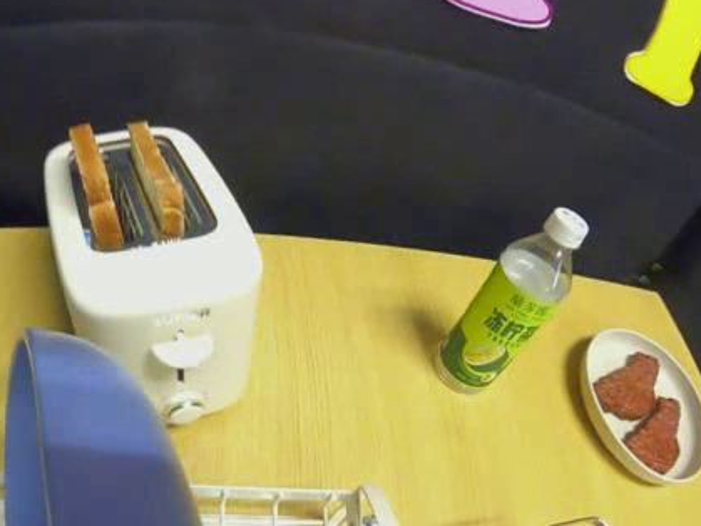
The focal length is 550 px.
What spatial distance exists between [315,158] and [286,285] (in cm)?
17.1

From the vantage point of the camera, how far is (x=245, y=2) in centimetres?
44.8

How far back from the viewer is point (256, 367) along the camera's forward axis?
449 millimetres

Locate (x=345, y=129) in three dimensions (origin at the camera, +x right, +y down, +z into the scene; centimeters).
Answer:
(0.2, -16.4, 57.9)

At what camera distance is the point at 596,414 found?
49.2cm

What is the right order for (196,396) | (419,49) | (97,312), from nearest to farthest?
(97,312) → (196,396) → (419,49)

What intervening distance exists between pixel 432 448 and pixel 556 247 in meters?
0.21

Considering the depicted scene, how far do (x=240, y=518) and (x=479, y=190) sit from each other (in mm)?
522

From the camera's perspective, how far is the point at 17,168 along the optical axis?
0.51 m

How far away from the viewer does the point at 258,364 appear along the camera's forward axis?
0.45 m

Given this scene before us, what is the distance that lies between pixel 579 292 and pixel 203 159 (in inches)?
19.92

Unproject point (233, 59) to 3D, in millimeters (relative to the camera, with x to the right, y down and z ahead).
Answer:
(-93, -229, 491)

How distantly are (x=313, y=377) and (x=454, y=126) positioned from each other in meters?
0.36

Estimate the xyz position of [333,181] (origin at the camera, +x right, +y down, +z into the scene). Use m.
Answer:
(-0.015, -0.106, 0.624)

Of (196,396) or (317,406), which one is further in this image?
(317,406)

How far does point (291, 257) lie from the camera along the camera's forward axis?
572mm

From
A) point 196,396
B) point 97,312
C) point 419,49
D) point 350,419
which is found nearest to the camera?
point 97,312

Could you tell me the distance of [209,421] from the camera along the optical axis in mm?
394

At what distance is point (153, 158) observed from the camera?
13.63 inches

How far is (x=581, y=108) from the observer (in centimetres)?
61.1

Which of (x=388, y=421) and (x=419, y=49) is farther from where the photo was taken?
(x=419, y=49)

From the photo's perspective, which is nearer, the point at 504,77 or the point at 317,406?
the point at 317,406

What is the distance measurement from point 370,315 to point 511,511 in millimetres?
245
